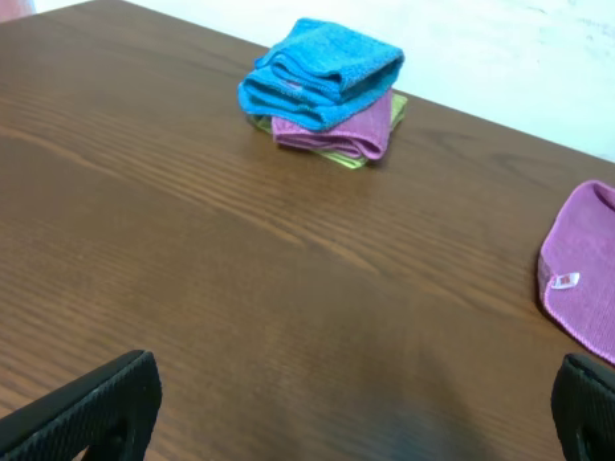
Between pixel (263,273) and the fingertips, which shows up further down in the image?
the fingertips
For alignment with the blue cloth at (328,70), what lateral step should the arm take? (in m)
left 0.023 meters
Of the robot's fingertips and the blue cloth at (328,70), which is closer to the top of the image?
the blue cloth at (328,70)
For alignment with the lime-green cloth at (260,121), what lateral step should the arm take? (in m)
left 0.093 meters
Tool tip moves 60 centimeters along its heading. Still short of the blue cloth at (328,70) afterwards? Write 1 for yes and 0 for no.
0
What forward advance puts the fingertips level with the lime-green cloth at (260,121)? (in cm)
36.1 centimeters
